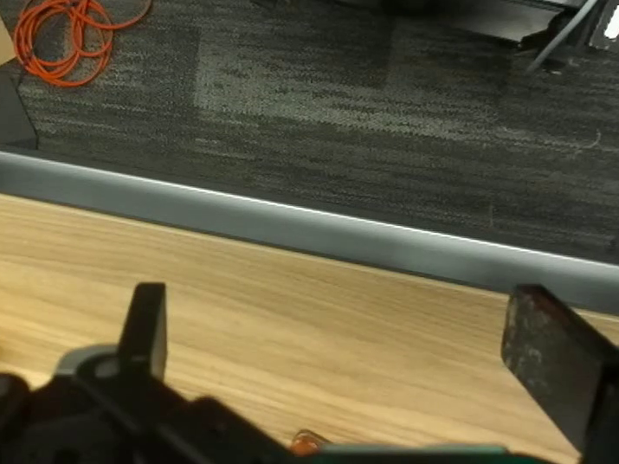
Q1. Estimate how far from the lens the spot at pixel column 63, row 450 is. (Unit: centimeters) Number only.
A1. 11

Q2. camera to the spot at pixel column 263, row 370 distance pls
(Unit: centimeters) Number only.
A2. 40

Q3. Looking at this photo, what's the depth of the spot at pixel column 555, row 172? (Unit: centimeters) Number only.
A3. 137

Q4. the spot at pixel column 331, row 165 or the spot at pixel column 376, row 317 nearer to camera
A4. spot at pixel column 376, row 317

